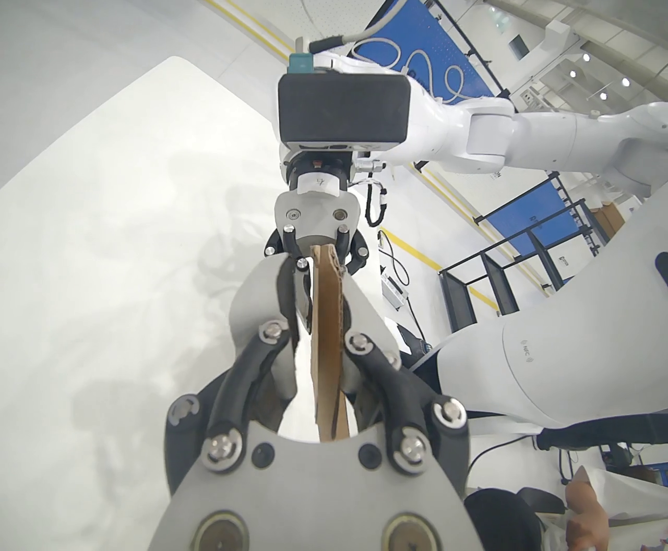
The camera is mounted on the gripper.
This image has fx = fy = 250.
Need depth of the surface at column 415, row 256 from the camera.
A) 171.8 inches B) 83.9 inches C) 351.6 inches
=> B
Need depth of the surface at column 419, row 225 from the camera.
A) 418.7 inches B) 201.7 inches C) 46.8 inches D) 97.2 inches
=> D
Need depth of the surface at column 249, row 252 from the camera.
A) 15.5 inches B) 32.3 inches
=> A
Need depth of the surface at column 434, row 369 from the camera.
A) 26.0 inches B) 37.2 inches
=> A
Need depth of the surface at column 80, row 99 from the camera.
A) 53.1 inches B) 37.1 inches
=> B
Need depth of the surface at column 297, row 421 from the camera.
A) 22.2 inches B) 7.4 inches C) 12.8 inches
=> C
